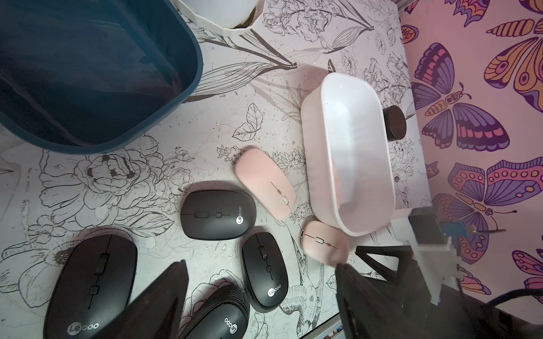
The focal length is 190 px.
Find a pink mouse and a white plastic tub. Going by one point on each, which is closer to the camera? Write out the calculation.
Pink mouse: at (257, 171), depth ≈ 27.1 cm
White plastic tub: at (346, 144), depth ≈ 39.4 cm
Depths: 27.1 < 39.4
Answer: pink mouse
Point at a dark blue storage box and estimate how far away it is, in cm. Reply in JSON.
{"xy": [100, 62], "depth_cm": 21.3}
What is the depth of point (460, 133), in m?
0.53
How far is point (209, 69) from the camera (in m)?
0.28
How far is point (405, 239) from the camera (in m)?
0.22
